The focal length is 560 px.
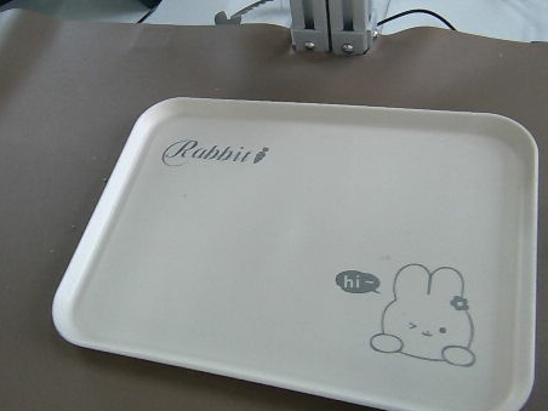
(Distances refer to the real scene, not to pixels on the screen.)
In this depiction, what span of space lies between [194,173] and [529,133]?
24.4 cm

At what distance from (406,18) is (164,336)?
1.544ft

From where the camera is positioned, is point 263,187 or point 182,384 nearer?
point 182,384

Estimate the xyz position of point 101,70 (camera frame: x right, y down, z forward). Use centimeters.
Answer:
(-16.6, -12.9, 53.4)

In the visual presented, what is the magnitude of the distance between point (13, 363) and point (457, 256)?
12.13 inches

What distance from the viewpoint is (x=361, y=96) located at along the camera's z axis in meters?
0.458

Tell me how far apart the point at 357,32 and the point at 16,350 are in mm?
356

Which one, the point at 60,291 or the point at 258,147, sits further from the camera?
the point at 258,147

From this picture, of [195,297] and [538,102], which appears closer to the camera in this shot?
[195,297]

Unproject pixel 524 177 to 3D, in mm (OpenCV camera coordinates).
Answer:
(168, -19, 386)

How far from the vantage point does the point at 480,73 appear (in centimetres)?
45.2

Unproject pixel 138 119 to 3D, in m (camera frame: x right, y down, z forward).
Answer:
(-0.114, -0.072, 0.468)

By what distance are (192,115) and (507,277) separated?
27.4cm

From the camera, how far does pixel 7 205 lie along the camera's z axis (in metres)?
0.459

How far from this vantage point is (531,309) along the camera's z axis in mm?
330

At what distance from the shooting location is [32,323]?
392 millimetres

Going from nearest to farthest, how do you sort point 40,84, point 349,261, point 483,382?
1. point 483,382
2. point 349,261
3. point 40,84

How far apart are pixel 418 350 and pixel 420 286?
43 millimetres

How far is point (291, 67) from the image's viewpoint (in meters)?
0.490

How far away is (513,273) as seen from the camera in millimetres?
353

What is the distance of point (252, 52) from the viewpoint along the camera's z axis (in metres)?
0.510

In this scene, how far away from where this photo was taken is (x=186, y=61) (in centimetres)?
52.1

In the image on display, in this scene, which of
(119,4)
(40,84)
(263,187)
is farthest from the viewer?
(119,4)
